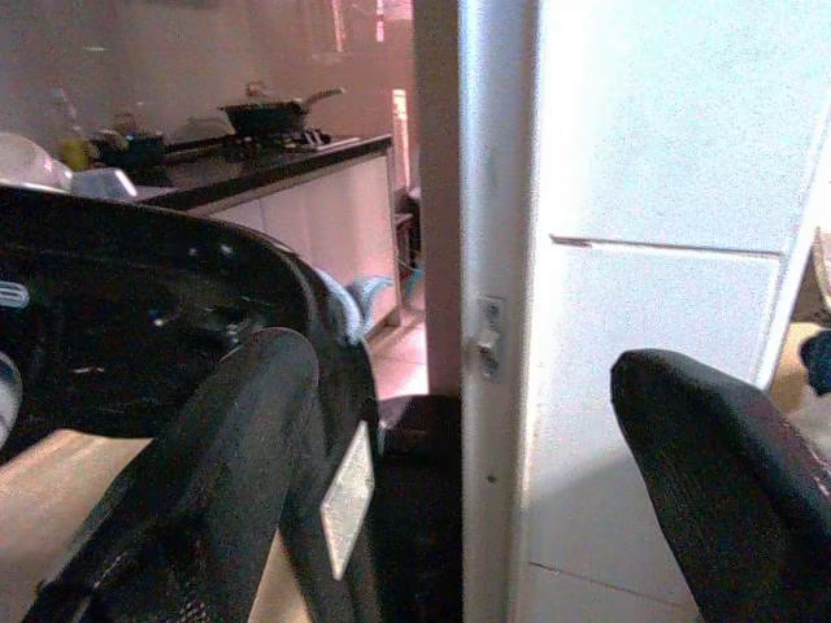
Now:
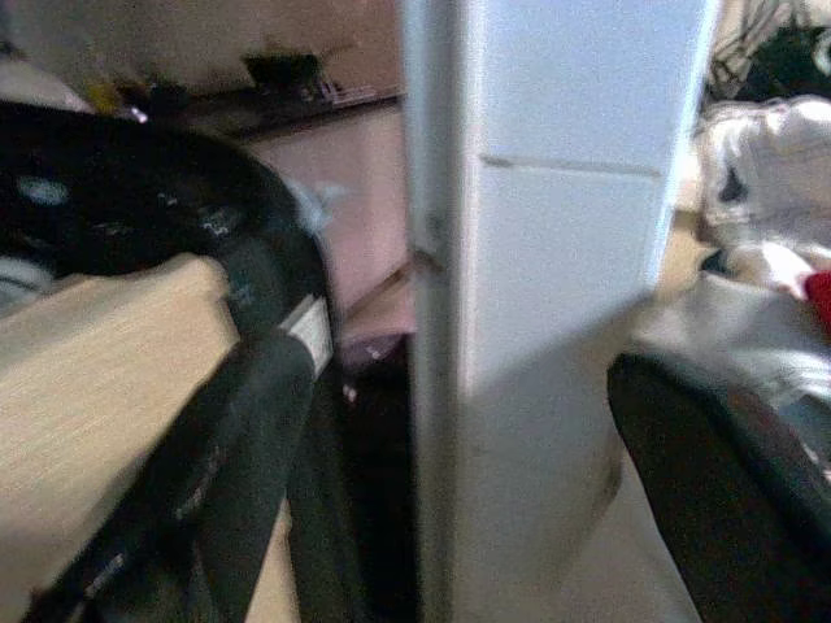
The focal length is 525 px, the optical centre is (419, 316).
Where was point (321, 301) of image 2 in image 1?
[368, 422]
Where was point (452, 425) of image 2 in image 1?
[505, 534]
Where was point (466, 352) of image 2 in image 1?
[526, 454]
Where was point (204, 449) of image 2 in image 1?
on the gripper
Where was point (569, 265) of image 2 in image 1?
hidden
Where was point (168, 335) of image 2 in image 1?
hidden
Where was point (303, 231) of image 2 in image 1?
[346, 339]
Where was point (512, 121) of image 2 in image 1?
[593, 194]
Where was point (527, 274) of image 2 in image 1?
[605, 367]
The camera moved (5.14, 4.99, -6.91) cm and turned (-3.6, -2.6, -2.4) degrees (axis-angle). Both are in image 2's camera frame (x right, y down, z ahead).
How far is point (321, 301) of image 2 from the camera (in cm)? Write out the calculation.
In image 1: (368, 422)
Lens distortion: small
Corrected for the turn = (368, 422) rotated by (3.6, 2.6, 2.4) degrees = (389, 386)
Parallax in y = 386 − 301 = 85 px
Pixels from centre = 386 − 316 = 70 px
Depth = (focal length × move down − pixels from centre × move ahead) ÷ parallax = (525 × 4.99 − 70 × (-6.91)) ÷ 85 = (2619.75 − (-483.7)) ÷ 85 = 3103.45 ÷ 85 = 36.5 cm
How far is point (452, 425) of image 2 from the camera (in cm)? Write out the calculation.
In image 1: (505, 534)
Lens distortion: small
Corrected for the turn = (505, 534) rotated by (3.6, 2.6, 2.4) degrees = (519, 502)
Parallax in y = 502 − 425 = 77 px
Pixels from centre = 502 − 316 = 186 px
Depth = (focal length × move down − pixels from centre × move ahead) ÷ parallax = (525 × 4.99 − 186 × (-6.91)) ÷ 77 = (2619.75 − (-1285.26)) ÷ 77 = 3905.01 ÷ 77 = 50.7 cm
